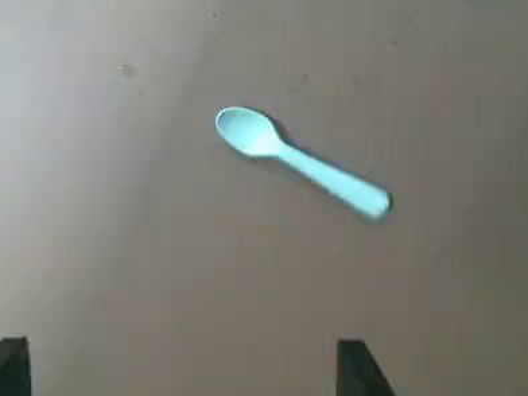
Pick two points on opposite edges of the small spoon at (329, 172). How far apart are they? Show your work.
Real size ≈ 15.2 cm
Edges: (217, 116), (390, 203)
Size in the image = sqrt((390 - 217)^2 + (203 - 116)^2) = 194 px
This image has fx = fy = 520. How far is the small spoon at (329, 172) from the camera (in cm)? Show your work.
Distance = focal length * real size / size in the image = 520 * 15.2 / 194 = 40.7 cm
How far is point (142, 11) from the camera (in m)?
0.39
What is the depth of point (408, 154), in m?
0.40
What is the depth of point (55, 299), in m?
0.44
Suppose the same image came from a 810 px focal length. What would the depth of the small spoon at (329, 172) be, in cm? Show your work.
Distance = focal length * real size / size in the image = 810 * 15.2 / 194 = 63.5 cm
